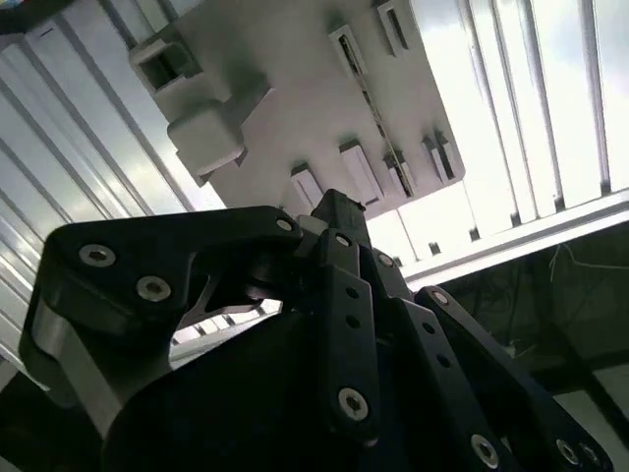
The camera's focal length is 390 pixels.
In this image, the depth of pixel (363, 185) is roughly 33.7 centimetres.
Measured in 3D, the distance from pixel (170, 28) to pixel (194, 301) is 26.8 centimetres.
The range from the camera to pixel (580, 294) is 140.1 centimetres.
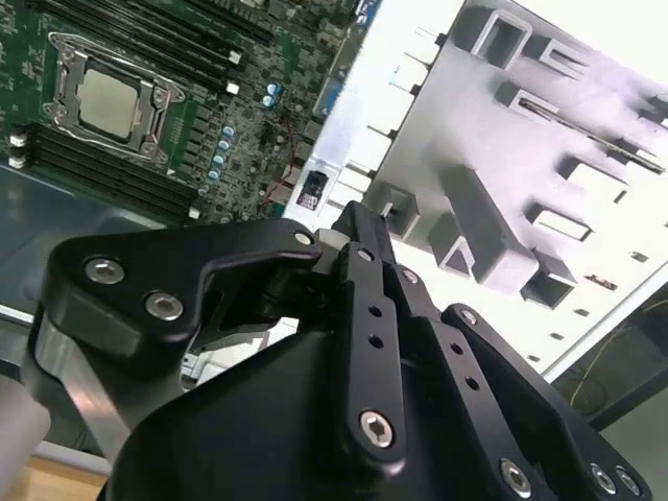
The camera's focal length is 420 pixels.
In this image, the depth of pixel (88, 320) is roughly 6.9 centimetres.
Measured in 3D, the distance from pixel (436, 137) to pixel (17, 208) is 34.1 centimetres.
The range from the camera to pixel (436, 137) is 34.2 centimetres.
